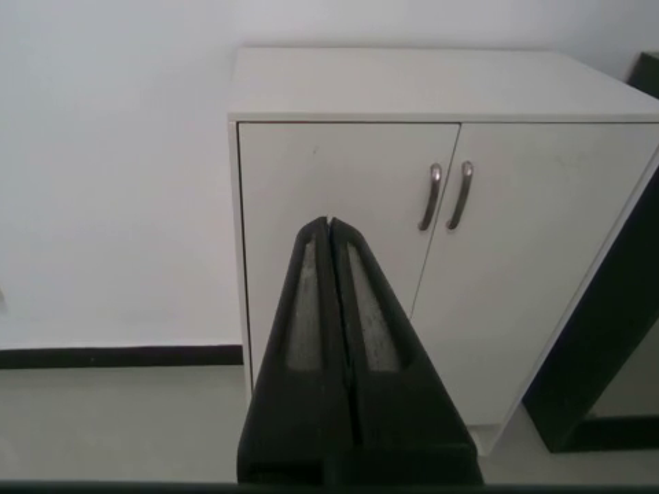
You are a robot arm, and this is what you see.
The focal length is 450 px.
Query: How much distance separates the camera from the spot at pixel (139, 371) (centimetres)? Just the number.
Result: 103.9
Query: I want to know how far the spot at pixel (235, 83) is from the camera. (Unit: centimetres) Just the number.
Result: 49.8
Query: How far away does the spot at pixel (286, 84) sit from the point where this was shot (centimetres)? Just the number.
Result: 50.6
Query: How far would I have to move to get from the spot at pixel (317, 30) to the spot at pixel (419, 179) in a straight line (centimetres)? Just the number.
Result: 30.1
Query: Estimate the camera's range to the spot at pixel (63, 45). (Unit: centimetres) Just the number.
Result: 61.4
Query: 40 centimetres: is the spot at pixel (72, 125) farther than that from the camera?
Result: yes
